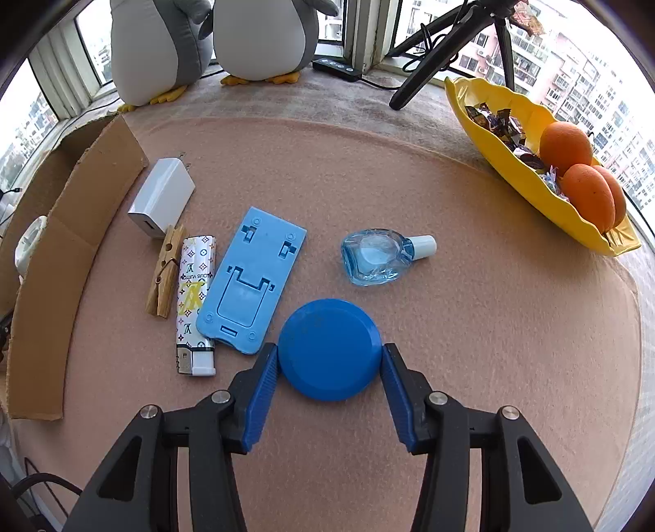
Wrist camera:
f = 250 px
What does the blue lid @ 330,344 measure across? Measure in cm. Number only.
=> 4.8
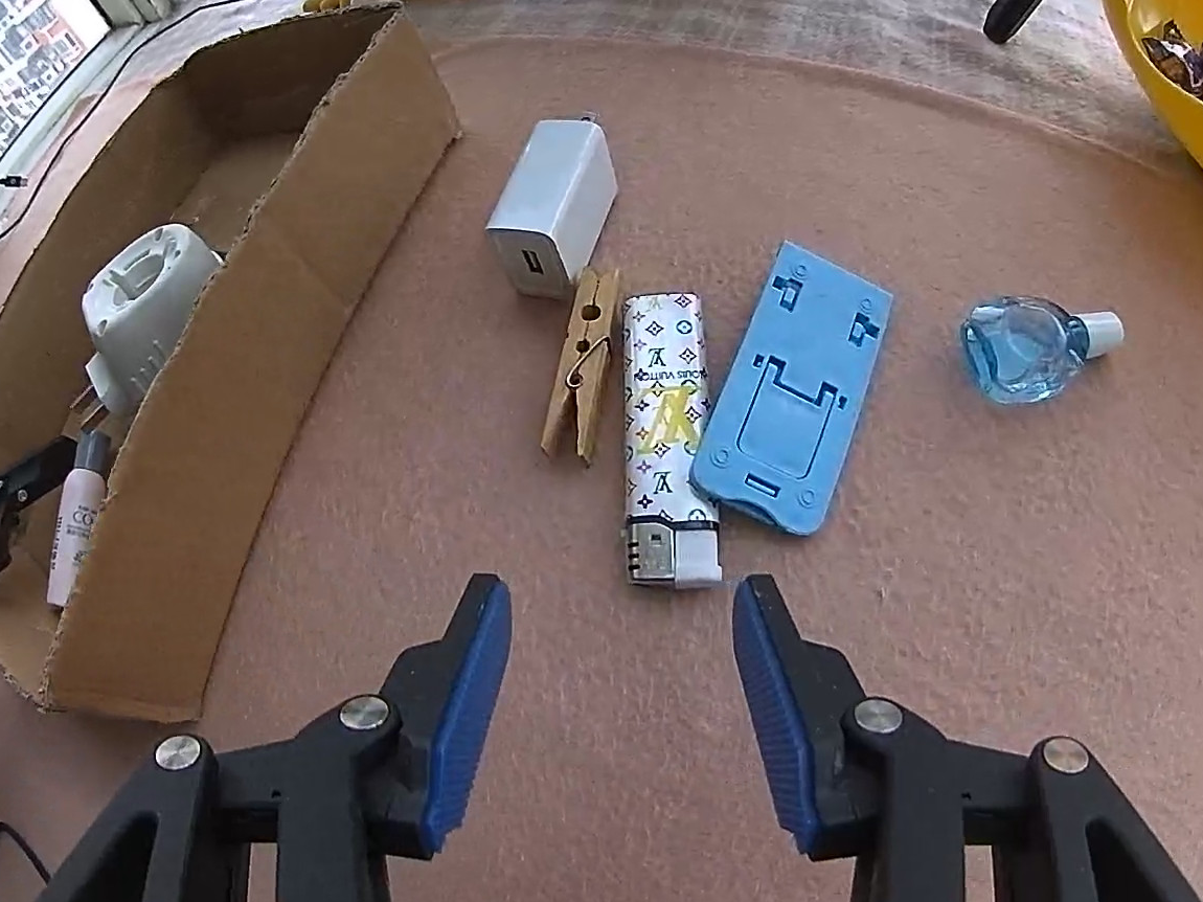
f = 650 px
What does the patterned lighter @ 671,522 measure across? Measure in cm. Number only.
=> 1.9
